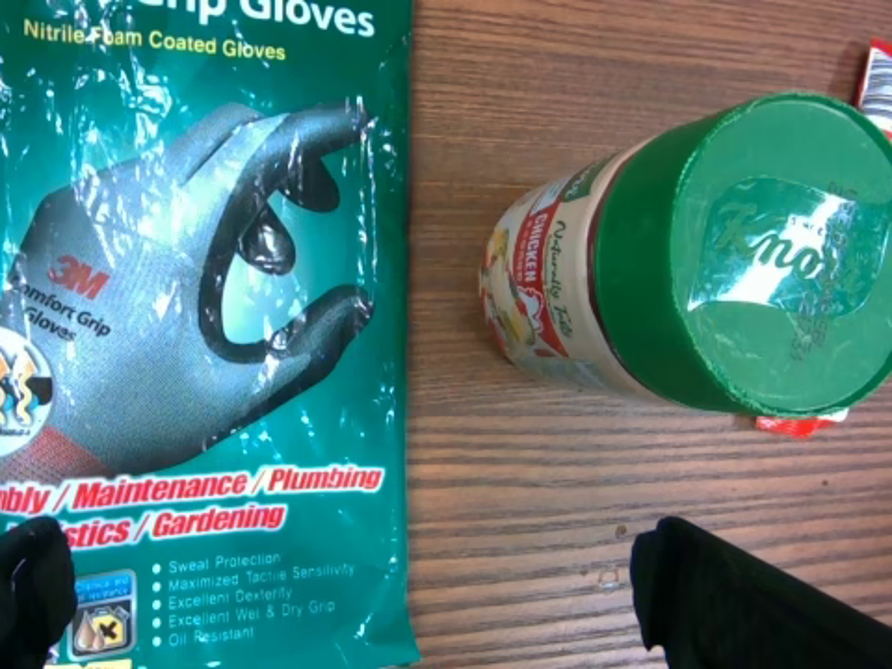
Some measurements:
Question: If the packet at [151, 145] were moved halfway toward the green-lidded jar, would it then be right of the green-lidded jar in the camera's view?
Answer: No.

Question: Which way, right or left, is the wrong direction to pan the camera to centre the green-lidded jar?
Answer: Left.

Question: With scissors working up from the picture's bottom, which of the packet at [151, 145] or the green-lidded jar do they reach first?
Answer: The green-lidded jar.

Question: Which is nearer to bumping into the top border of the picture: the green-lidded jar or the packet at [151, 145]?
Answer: The packet.

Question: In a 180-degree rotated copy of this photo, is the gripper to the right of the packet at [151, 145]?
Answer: No.

